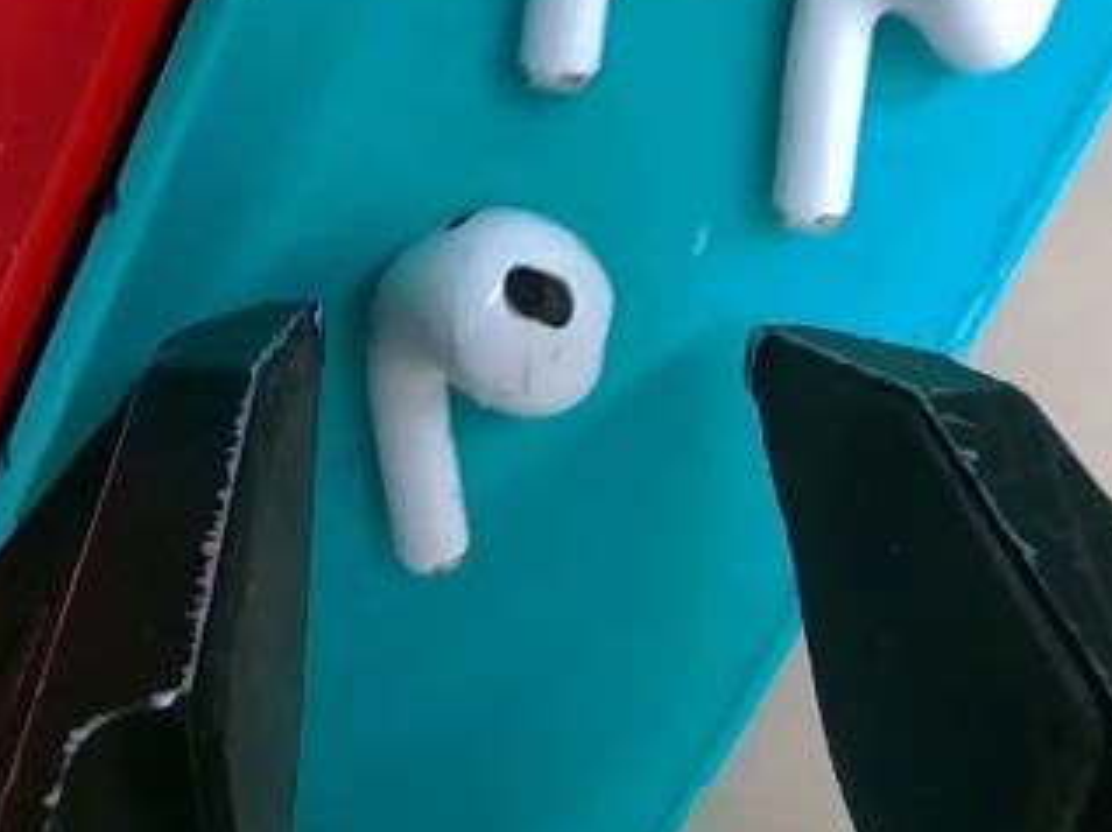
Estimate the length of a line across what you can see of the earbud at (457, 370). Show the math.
Physical size ≈ 2.3 cm
Edge pixels: (378, 475), (567, 228)
Apparent size = √((567 - 378)² + (475 - 228)²) = 311 px
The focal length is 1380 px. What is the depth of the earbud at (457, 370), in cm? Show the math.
Distance = focal length × physical size / apparent size = 1380 × 2.3 / 311 = 10.2 cm
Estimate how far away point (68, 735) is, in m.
0.060
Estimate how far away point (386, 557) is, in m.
0.105
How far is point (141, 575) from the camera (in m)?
0.068
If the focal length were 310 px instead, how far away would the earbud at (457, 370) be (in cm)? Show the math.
Distance = focal length × physical size / apparent size = 310 × 2.3 / 311 = 2.3 cm
